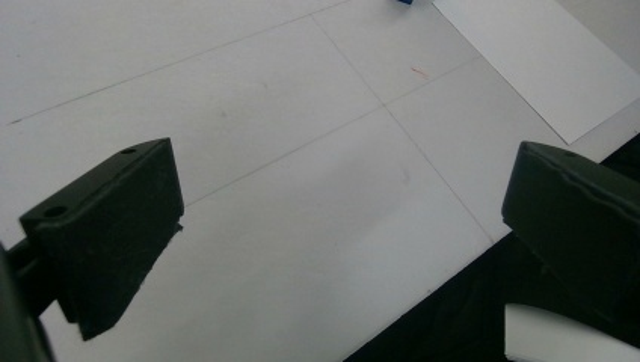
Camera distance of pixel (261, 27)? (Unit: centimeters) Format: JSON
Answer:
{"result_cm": 22.9}
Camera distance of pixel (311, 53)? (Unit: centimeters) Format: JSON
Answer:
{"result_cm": 22.5}
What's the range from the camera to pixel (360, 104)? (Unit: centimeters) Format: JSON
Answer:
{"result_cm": 21.3}
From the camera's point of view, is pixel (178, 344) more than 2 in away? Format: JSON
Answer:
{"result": true}
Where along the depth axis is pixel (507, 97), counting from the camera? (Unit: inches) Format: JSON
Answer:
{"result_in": 9.1}
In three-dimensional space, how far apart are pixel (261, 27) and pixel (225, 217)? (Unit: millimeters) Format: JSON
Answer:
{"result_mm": 140}
